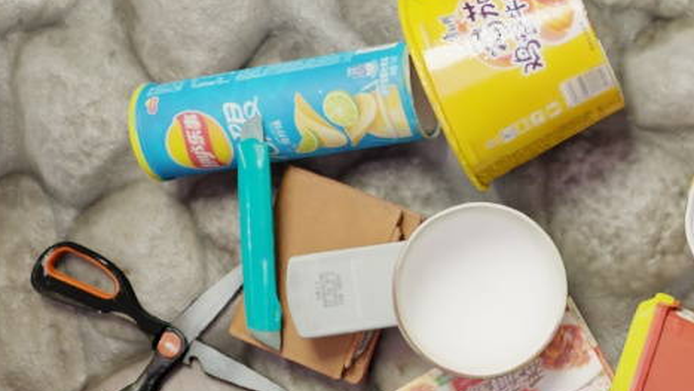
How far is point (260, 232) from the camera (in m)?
0.934
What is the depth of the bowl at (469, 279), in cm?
89.8
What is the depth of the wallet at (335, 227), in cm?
96.9
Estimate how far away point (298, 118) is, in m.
0.915
